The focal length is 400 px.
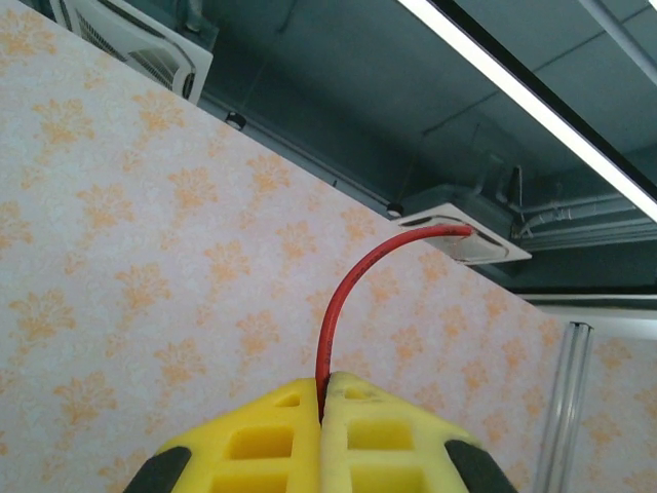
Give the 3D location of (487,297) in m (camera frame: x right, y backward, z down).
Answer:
(0.269, -0.661, 0.082)

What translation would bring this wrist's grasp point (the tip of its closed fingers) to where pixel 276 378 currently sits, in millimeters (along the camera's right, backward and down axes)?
(-59, -405, 127)

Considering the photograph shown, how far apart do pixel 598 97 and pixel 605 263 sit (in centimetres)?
138.9

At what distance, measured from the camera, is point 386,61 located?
2.680m

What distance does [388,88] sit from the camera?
9.499ft

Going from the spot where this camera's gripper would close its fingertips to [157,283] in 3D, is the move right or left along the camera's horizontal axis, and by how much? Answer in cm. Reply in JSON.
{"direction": "left", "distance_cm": 18.5}

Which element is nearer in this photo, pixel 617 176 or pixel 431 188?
pixel 617 176

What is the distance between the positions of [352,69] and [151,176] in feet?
8.806

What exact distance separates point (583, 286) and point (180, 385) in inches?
139.85

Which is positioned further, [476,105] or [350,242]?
[476,105]

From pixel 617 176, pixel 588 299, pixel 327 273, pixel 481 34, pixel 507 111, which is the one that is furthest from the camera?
pixel 588 299

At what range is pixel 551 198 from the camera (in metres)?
2.933

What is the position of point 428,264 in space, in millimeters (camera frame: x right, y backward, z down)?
(159, -613, 26)

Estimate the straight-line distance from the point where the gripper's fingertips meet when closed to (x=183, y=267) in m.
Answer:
0.401

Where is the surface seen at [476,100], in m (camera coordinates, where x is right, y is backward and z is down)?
(1.042, -2.730, -1.002)

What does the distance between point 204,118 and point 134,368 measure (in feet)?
0.966

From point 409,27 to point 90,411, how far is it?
2.591m

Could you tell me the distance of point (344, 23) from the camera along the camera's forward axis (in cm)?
251.2

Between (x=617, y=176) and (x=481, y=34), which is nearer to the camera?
(x=481, y=34)

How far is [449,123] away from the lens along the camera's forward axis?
3033mm

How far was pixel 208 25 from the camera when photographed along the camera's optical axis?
7.784ft

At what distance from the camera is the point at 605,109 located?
2.421m

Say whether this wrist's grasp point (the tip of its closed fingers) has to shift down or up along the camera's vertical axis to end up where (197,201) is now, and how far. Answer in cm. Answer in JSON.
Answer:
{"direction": "up", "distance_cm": 8.8}

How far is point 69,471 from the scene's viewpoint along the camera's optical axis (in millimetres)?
395

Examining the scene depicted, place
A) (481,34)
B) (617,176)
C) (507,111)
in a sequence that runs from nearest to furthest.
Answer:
(481,34) < (617,176) < (507,111)

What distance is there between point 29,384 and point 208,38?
2.445 metres

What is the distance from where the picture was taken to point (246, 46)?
2874 millimetres
